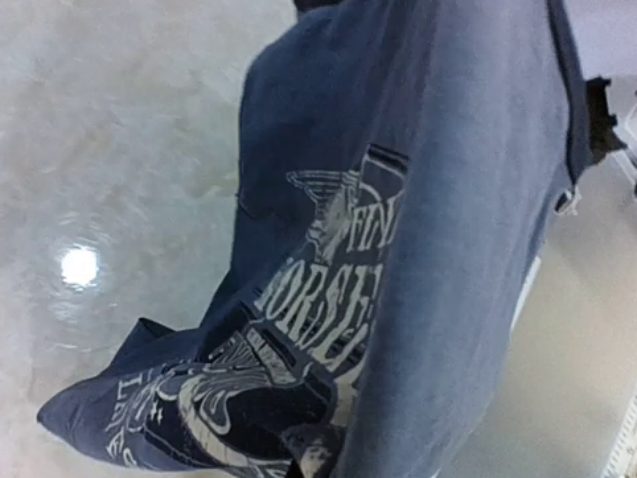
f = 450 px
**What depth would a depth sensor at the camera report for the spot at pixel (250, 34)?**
417 mm

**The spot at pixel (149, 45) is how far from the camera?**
377 mm

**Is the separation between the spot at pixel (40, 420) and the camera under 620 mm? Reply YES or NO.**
YES

